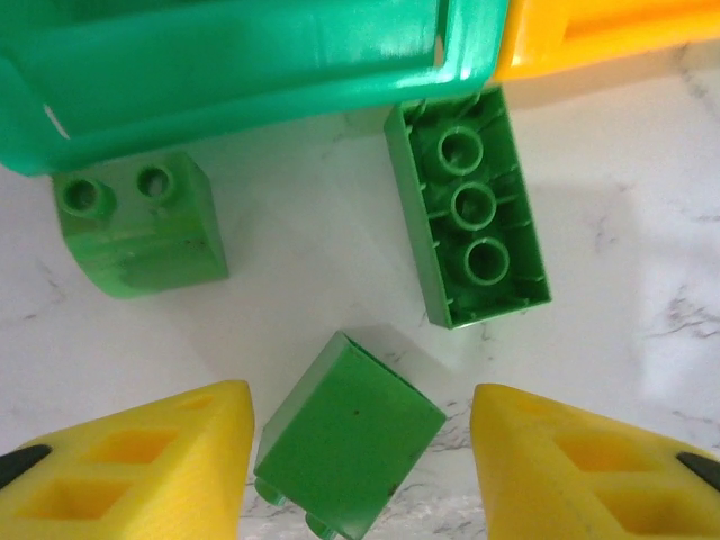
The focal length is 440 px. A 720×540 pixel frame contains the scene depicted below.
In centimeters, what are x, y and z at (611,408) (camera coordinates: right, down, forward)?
(8.7, 4.8, 15.0)

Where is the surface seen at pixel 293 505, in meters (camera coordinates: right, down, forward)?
(-0.020, 0.073, 0.135)

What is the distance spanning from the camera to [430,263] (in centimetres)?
12.5

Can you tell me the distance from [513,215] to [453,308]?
32 millimetres

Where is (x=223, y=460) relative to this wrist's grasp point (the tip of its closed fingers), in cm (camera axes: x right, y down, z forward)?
(-2.5, 0.5, -1.7)

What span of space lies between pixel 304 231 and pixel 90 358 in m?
0.073

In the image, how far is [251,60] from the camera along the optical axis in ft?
0.325

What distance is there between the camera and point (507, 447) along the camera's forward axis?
74 millimetres

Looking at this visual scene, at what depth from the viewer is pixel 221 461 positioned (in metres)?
0.077

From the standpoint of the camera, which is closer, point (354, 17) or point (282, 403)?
point (354, 17)

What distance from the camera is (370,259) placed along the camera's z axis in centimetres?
14.0

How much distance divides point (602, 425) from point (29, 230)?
15.1 centimetres

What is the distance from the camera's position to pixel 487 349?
145mm

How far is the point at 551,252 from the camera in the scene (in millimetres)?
149

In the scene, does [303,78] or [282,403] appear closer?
[303,78]

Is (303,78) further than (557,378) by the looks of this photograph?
No

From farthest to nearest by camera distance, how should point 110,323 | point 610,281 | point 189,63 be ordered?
point 610,281
point 110,323
point 189,63

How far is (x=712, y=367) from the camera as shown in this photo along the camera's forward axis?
156 millimetres

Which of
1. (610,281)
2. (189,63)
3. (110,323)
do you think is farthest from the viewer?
(610,281)

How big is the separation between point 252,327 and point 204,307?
1.6 centimetres

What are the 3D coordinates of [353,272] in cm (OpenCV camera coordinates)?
(-0.1, 0.1, 13.9)

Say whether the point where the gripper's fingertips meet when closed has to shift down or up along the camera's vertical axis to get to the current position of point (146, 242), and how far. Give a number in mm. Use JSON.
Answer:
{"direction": "up", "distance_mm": 36}

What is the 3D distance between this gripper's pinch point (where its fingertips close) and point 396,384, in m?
0.016

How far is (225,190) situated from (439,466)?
0.110 meters

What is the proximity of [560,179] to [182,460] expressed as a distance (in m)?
0.141

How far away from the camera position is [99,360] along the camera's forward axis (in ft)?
0.420

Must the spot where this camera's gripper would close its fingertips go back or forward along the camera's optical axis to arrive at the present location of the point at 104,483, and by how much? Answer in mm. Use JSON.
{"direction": "back", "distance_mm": 36}
